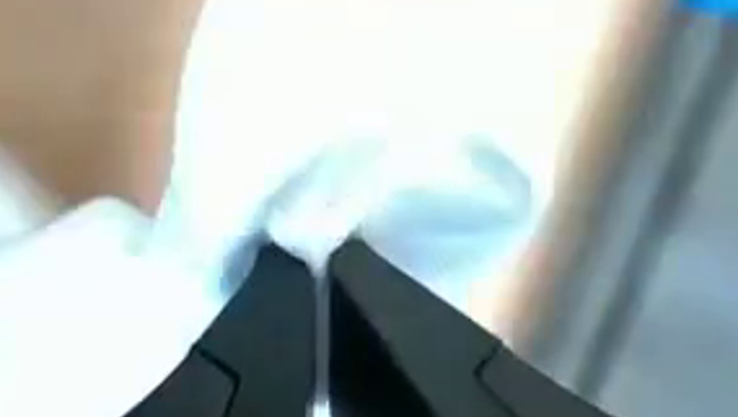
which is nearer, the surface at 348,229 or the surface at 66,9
Going with the surface at 348,229.
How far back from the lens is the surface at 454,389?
I'd say 0.068 m.
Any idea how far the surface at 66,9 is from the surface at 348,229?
Around 0.089 m, point to point.
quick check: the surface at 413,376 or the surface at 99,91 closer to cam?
The surface at 413,376 is the nearer one.
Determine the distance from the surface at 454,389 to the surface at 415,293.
Just about 0.021 m.
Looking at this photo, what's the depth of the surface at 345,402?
I'd say 0.088 m.
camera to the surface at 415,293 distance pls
Somewhere near 0.088 m.
